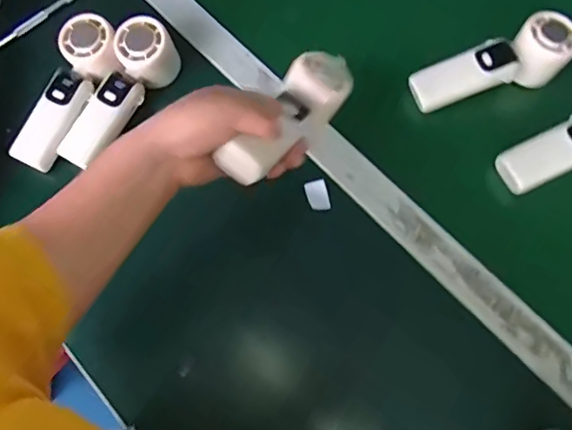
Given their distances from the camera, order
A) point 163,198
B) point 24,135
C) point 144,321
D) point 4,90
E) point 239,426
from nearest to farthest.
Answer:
point 163,198 → point 24,135 → point 4,90 → point 144,321 → point 239,426

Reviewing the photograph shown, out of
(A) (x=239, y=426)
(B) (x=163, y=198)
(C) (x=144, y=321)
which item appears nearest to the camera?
(B) (x=163, y=198)

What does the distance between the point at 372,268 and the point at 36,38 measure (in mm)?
534

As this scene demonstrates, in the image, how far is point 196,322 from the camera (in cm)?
69.1

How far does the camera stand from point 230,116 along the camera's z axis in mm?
375

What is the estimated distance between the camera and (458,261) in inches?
19.23

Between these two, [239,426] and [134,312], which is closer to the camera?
[134,312]

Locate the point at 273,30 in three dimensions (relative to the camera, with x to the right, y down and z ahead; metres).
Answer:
(-0.018, -0.266, 0.736)

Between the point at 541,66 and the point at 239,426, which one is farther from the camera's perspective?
the point at 239,426

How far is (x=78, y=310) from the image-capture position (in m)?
0.35

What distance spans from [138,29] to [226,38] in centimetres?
10.0

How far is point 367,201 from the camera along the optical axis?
1.686 ft

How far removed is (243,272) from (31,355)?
0.42m

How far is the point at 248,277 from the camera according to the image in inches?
28.04

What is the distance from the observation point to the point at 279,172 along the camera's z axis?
41.0 centimetres

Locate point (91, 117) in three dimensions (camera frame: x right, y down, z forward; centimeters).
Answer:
(-20.0, -10.0, 52.3)

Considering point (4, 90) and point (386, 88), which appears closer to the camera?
point (4, 90)

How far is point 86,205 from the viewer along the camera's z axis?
1.169 ft

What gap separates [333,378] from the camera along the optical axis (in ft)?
2.43

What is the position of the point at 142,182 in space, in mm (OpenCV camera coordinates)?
(-103, -23, 365)

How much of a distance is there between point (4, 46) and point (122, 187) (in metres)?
0.35

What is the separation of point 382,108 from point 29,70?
46.5cm

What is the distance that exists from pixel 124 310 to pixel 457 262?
1.345 ft
